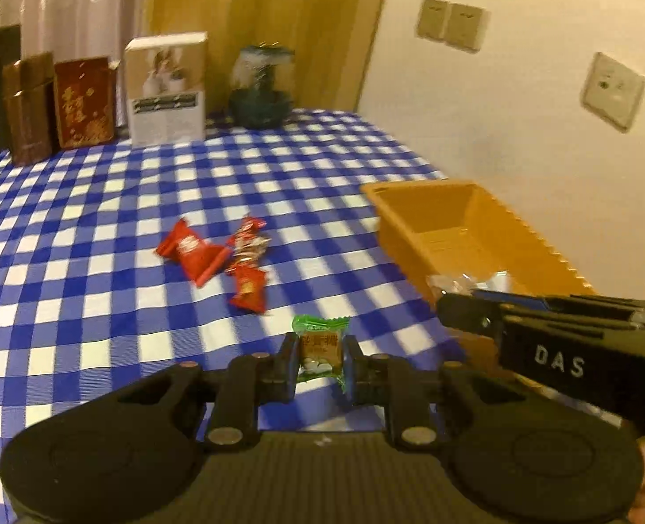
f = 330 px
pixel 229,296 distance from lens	29.7 cm
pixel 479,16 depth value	41.6 cm
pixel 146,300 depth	27.4 cm
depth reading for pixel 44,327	21.9 cm
